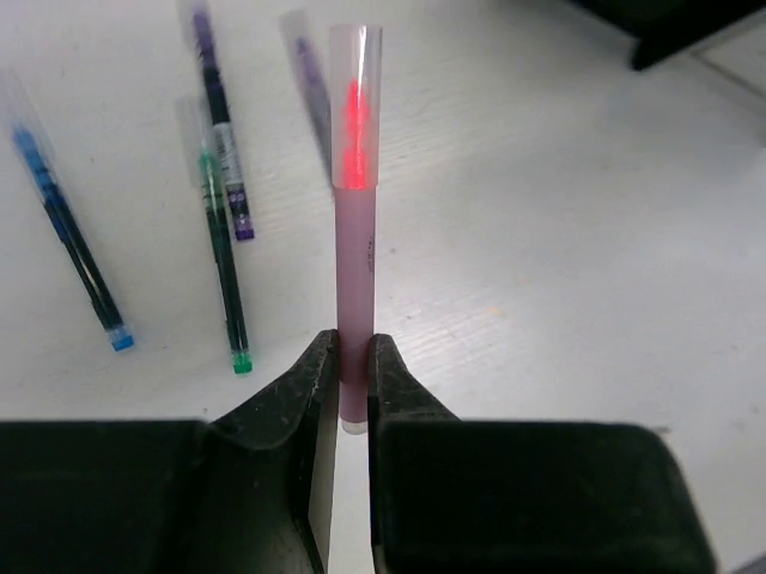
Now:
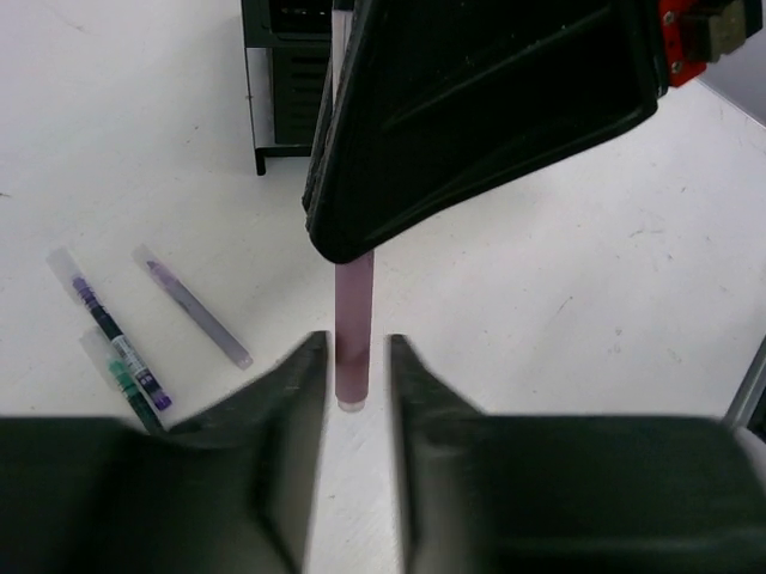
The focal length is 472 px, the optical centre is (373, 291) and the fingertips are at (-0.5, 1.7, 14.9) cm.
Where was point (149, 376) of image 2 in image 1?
[241, 193]
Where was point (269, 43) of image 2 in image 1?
out of view
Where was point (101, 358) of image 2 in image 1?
[194, 142]
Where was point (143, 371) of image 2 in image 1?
[236, 184]
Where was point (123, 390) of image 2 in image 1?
[206, 196]
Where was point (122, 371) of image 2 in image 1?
[213, 171]
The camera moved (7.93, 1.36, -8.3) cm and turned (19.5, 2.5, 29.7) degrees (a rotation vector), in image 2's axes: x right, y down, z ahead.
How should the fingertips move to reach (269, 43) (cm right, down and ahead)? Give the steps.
Match in image 1: out of view, so can't triangulate
Estimated depth ≈ 27.1 cm
Right of the camera ≈ -6.0 cm
Down from the camera ≈ -14.4 cm
Offset = (right, down, depth) - fingertips = (-6.0, -14.4, 27.1) - (-0.5, 1.7, 14.9) = (-5.5, -16.1, 12.2) cm
Would closing now pinch that exact spot? no
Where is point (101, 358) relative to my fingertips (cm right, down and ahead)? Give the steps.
Match in image 1: (194, 142)
Lens distortion: small
Corrected for the turn = (194, 142) rotated by (-19.5, -2.5, -29.7) degrees = (163, 412)
Parallax in x = 163 - 101 = 62 px
Pixels from centre = 163 - 373 = -210 px
Depth = (focal length * move right - pixels from centre * move ahead) / parallax = (472 * 7.93 - (-210) * (-8.3)) / 62 = (3742.96 - 1743) / 62 = 1999.96 / 62 = 32.3 cm
Right of the camera ≈ -18.9 cm
Down from the camera ≈ 4.6 cm
Offset = (right, down, depth) - fingertips = (-18.9, 4.6, 32.3) - (-0.5, 1.7, 14.9) = (-18.4, 2.9, 17.4) cm
Would closing now pinch that exact spot? no
